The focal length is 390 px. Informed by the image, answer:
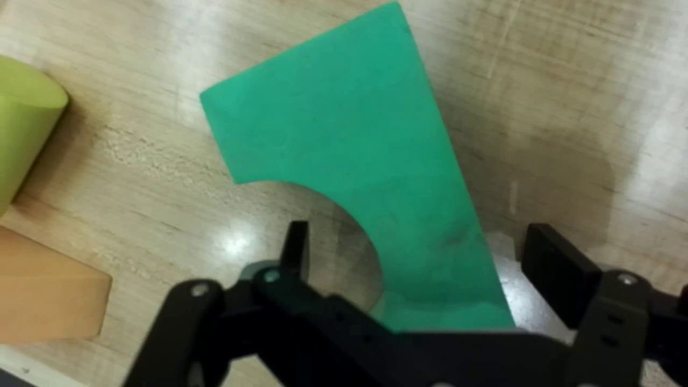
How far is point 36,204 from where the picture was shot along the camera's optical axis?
0.708 feet

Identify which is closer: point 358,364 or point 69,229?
point 358,364

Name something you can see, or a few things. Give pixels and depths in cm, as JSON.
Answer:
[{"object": "green block", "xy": [365, 124], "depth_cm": 13.4}, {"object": "yellow cylinder", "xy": [24, 129], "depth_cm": 17.8}, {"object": "orange block", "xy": [50, 296], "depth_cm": 19.3}]

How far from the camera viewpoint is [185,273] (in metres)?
0.202

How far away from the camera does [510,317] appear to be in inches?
5.25

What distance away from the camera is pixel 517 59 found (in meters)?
0.153

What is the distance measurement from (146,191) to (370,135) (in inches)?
5.10

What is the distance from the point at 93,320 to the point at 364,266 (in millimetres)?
151

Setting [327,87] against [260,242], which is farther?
[260,242]

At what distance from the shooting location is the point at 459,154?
6.50 inches

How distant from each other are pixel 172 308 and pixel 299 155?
0.217ft

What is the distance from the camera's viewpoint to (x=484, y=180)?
0.165 m

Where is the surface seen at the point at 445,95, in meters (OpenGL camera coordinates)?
(0.042, 0.040, -0.162)

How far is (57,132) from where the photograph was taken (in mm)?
205

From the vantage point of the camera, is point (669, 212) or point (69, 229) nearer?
point (669, 212)

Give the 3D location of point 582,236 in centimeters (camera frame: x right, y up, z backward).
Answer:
(9.7, -1.8, -16.1)

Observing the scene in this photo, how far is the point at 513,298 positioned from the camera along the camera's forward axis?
0.172m

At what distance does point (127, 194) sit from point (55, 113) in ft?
0.158
